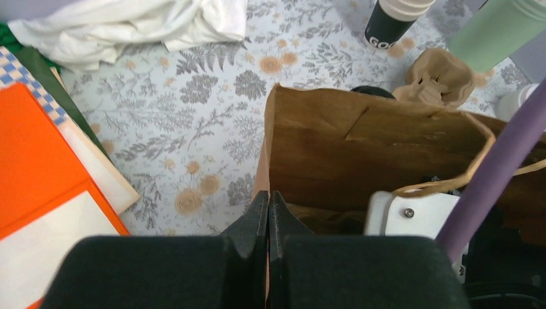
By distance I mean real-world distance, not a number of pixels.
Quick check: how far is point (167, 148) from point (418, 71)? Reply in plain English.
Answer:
It comes to 45.0 centimeters.
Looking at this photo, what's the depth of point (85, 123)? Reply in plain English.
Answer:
Its depth is about 42.8 centimeters.
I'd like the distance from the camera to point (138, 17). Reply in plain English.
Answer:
Looks like 47.4 centimeters.
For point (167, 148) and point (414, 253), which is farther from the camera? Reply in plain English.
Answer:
That would be point (167, 148).
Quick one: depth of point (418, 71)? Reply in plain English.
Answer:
I'd say 48.4 centimeters.
